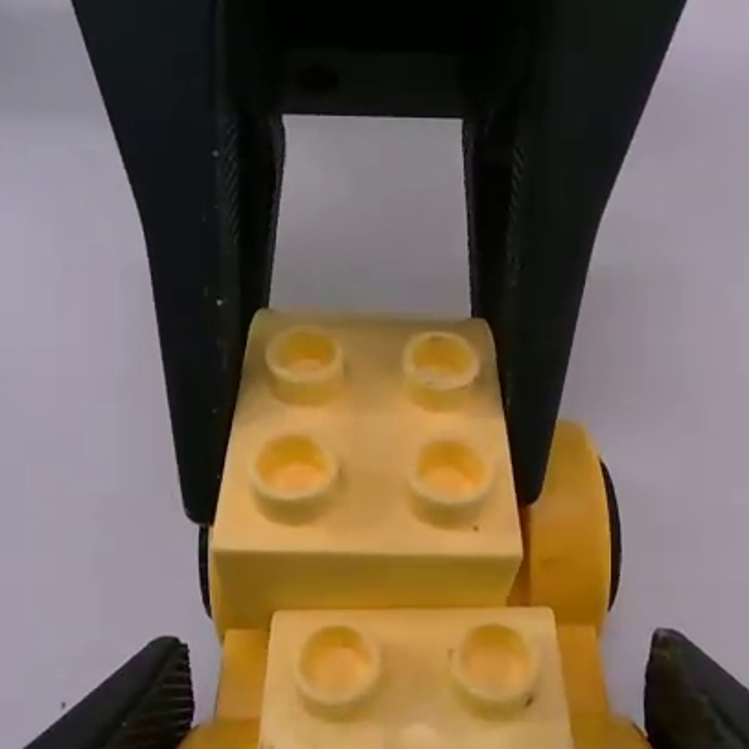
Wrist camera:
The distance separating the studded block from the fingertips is 2.4 centimeters.
